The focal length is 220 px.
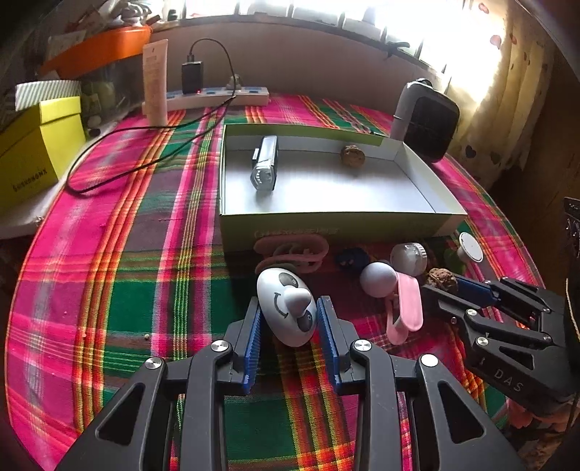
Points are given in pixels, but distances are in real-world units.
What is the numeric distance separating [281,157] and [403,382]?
9.29 inches

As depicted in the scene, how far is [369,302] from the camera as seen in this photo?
0.145 meters

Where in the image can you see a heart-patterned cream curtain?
(508, 90)

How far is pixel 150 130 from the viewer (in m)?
0.261

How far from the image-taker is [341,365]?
2.78 inches

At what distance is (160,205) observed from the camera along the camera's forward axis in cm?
17.1

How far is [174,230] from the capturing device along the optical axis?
0.516ft

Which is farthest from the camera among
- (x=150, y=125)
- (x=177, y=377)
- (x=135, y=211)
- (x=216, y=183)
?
(x=150, y=125)

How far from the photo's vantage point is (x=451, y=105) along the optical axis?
0.775 ft

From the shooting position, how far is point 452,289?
131mm

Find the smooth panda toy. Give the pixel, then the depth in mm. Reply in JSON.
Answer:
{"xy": [286, 308], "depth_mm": 106}

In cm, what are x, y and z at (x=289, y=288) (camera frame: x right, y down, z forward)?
(0.0, 2.1, 11.0)

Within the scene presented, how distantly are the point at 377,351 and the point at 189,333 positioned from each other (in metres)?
0.101

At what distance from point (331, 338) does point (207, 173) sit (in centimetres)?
19.3

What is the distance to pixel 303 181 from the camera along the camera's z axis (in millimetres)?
214

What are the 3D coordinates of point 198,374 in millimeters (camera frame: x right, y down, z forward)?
(-30, 43, 61)

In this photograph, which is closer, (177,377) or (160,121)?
(177,377)

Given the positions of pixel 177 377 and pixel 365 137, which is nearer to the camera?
pixel 177 377

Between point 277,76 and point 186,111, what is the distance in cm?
28.7
